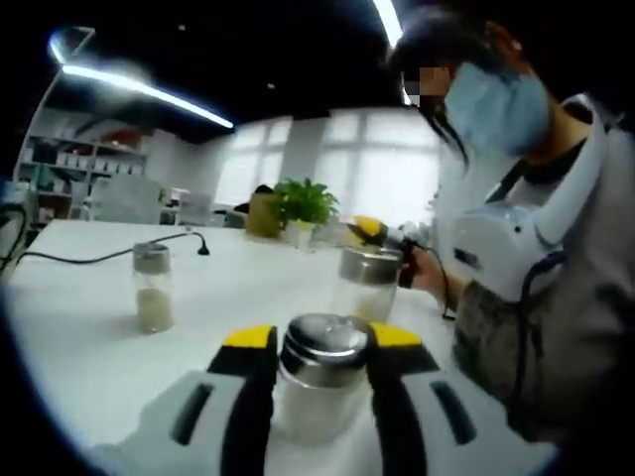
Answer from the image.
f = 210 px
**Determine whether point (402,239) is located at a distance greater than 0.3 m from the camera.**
yes

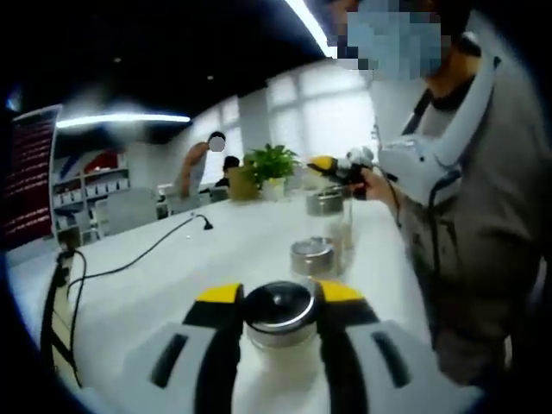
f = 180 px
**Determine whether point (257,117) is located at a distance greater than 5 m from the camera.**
no

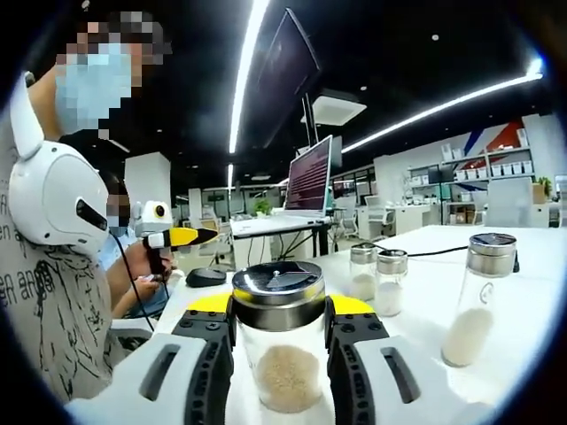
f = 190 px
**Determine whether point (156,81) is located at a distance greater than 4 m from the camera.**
no

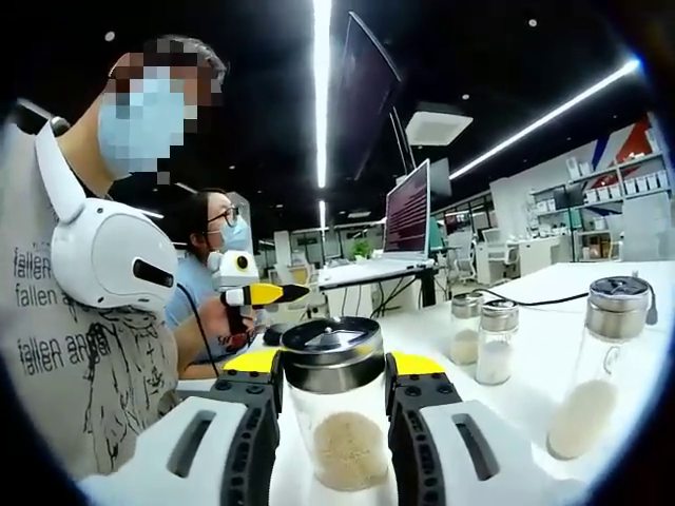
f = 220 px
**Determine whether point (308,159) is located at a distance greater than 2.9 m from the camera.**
yes

